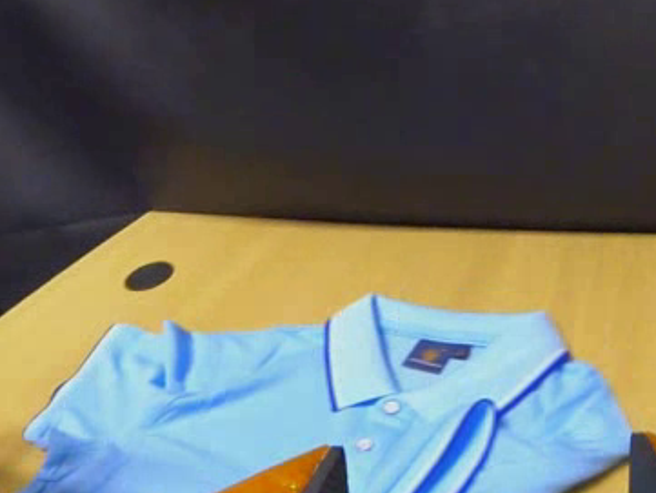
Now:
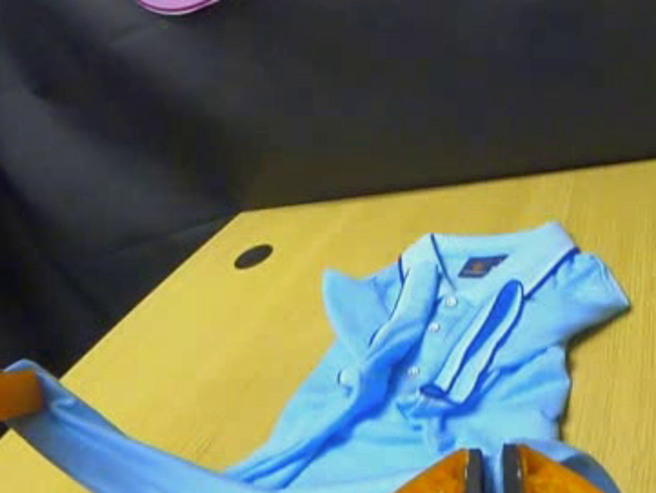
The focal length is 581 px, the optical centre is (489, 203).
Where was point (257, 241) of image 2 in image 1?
[158, 255]
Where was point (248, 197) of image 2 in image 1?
[159, 197]
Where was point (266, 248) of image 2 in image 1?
[167, 267]
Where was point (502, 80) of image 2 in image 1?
[496, 105]
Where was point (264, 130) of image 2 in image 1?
[187, 122]
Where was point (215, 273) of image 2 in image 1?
[102, 288]
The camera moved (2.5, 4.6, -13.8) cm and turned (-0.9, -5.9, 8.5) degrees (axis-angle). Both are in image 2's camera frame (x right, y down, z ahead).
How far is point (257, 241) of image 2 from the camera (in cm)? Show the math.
Match in image 1: (158, 255)
Lens distortion: too large to triangulate
Depth ≈ 69.7 cm
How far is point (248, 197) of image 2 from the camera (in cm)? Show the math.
Match in image 1: (159, 197)
Lens distortion: too large to triangulate
Depth ≈ 74.4 cm
